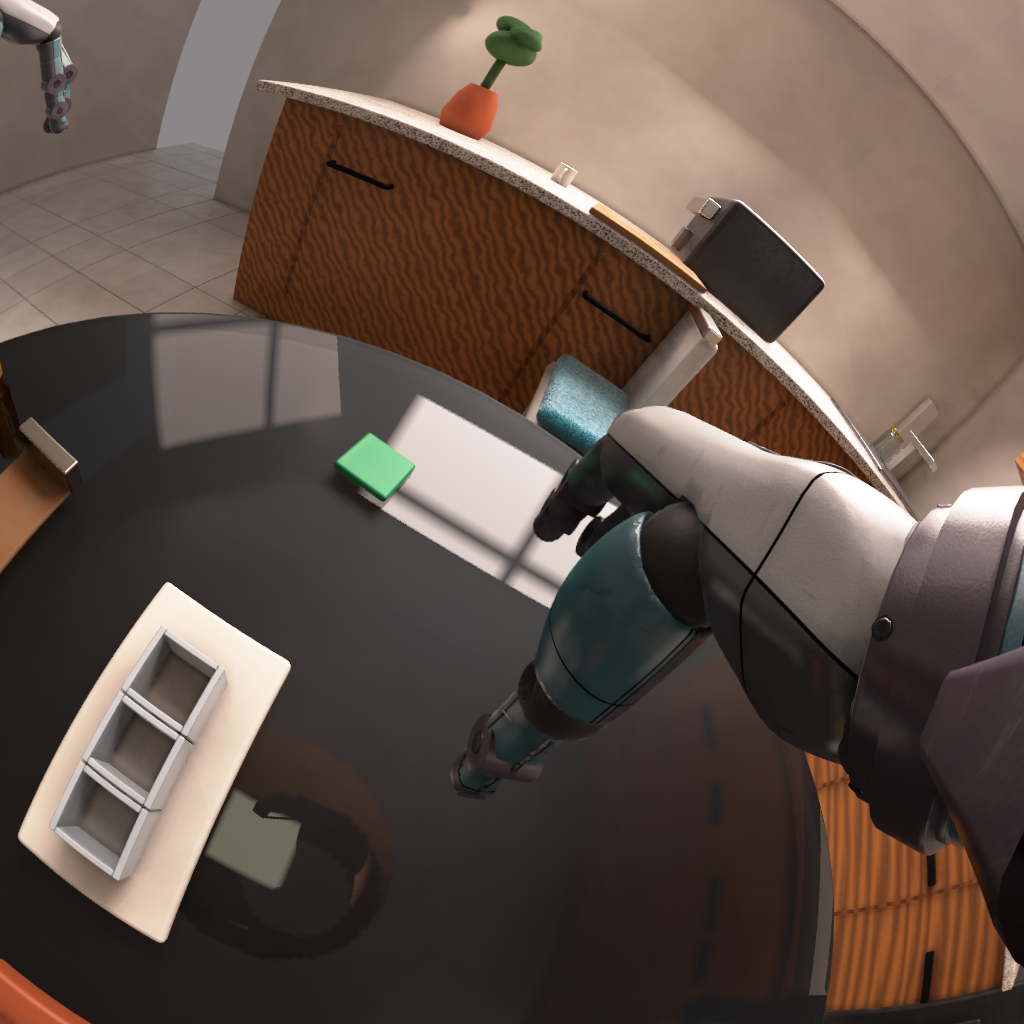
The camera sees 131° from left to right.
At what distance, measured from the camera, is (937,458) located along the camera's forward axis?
1895 mm

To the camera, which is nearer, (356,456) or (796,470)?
(796,470)

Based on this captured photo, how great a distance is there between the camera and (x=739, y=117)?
1251mm

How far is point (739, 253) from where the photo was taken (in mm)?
1179

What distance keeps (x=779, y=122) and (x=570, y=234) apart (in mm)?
1384

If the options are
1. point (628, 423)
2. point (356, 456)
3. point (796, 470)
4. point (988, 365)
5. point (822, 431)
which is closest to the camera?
point (796, 470)

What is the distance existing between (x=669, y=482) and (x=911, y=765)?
3.19 inches

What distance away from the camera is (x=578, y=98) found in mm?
1385

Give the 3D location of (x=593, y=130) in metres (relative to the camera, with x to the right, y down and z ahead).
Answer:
(0.369, -1.728, 1.482)

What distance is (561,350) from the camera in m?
1.418

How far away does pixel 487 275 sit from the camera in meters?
1.295

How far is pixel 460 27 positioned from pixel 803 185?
177.1 cm

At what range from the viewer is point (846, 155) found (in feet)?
3.856

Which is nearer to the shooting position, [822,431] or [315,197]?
[315,197]

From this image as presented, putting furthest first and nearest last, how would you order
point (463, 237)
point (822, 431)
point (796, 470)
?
point (822, 431)
point (463, 237)
point (796, 470)

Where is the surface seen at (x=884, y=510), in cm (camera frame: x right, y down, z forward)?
(6.8, 0.0, 6.1)

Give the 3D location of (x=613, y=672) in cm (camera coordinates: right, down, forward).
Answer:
(2.4, 3.8, 10.0)

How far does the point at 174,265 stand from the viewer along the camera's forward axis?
4.721ft

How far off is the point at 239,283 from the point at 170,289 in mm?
342

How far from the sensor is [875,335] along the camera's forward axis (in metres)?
1.700

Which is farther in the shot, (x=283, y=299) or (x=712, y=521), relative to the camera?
(x=283, y=299)

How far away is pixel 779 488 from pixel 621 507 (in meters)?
0.115

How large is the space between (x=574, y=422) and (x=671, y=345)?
451 millimetres
